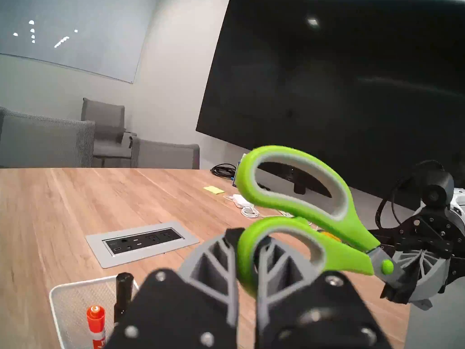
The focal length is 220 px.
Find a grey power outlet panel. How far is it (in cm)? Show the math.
Position in the image: (142, 243)
Edges: (93, 252), (193, 235)
Size in the image = sqrt((193 - 93)^2 + (252 - 235)^2) = 101 px
Real size: about 24.4 cm
Distance from the camera = focal length * real size / size in the image = 220 * 24.4 / 101 = 53.1 cm
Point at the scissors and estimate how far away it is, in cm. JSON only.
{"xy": [354, 221], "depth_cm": 12.8}
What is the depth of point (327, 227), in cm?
12.1
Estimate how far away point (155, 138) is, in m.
2.07
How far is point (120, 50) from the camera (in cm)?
214.0
